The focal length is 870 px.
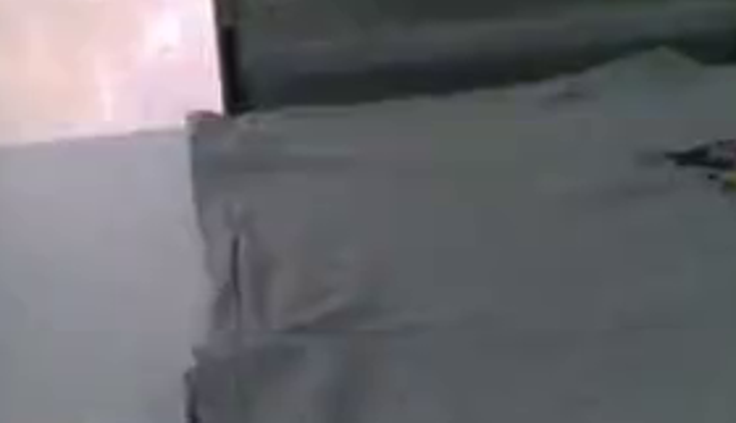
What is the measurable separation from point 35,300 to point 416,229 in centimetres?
19.2

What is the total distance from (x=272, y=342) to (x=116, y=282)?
0.329ft

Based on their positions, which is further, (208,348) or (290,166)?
(290,166)

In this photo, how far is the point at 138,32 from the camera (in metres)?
1.697

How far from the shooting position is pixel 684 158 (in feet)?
1.724

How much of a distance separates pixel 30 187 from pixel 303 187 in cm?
18.1

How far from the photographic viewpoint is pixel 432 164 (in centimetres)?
53.6

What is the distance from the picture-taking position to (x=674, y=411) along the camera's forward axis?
0.304 metres

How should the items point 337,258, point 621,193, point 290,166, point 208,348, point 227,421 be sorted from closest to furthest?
1. point 227,421
2. point 208,348
3. point 337,258
4. point 621,193
5. point 290,166

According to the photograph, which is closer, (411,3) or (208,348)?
(208,348)

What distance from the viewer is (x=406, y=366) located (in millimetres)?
333

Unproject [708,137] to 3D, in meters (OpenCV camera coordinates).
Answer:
(0.198, -0.043, 0.557)

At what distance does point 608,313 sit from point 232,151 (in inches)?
11.39

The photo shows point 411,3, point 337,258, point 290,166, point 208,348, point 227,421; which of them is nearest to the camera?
point 227,421

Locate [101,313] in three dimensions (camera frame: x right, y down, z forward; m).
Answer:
(-0.120, 0.046, 0.376)

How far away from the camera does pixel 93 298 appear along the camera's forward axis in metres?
0.390

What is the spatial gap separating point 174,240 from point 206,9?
1325mm

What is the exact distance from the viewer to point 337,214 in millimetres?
472

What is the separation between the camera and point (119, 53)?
1.708 meters

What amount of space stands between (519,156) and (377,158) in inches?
3.32

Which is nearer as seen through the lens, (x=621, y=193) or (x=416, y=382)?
(x=416, y=382)

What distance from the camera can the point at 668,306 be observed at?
0.369m

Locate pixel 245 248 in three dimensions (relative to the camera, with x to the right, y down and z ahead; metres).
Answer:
(-0.063, 0.019, 0.436)
